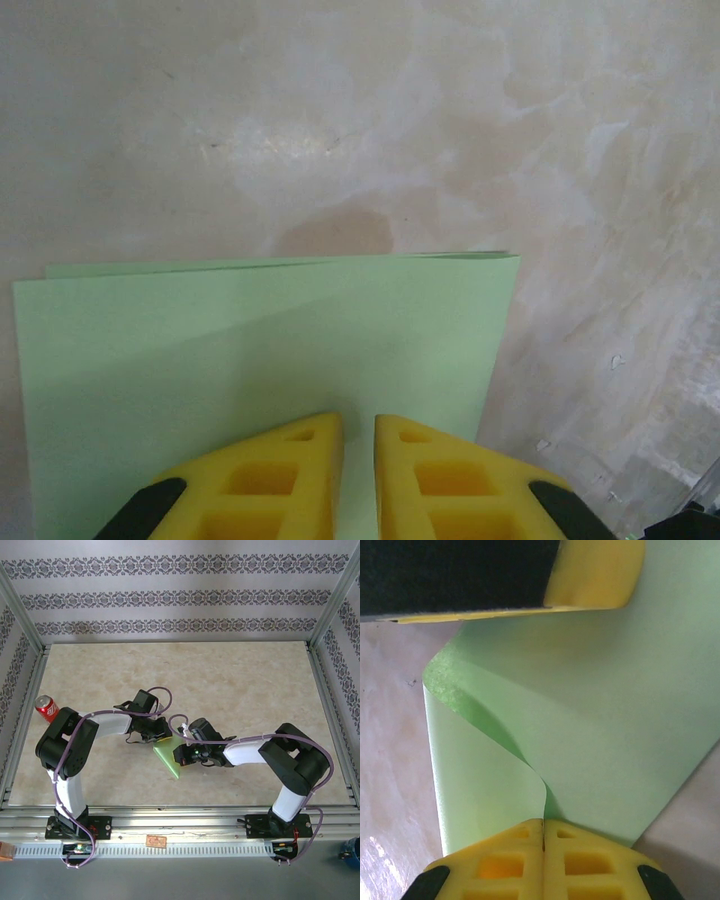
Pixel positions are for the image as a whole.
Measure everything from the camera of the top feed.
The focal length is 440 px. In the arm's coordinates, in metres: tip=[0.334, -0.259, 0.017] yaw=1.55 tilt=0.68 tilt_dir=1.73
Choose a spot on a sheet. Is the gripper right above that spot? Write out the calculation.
Sheet: at (260, 339)
Going straight down, the gripper lands at: (353, 432)
Gap right in the image ≈ -0.020 m
Gap up in the image ≈ 0.029 m
Image right, in the arm's axes = (cos(yaw), sin(yaw)) = (cos(1.55), sin(1.55)) = (0.021, 1.000)
Image up, in the arm's axes = (-sin(yaw), cos(yaw)) = (-1.000, 0.021)
Move = gap right × image right + gap up × image up = -0.020 × (0.021, 1.000) + 0.029 × (-1.000, 0.021) = (-0.029, -0.019) m
New position = tip + move = (0.334, -0.259) + (-0.029, -0.019) = (0.305, -0.278) m
Length of the move = √((-0.029)² + (-0.019)²) = 0.035 m
Lined up (within 0.02 m)? 0.035 ≥ 0.02, so no
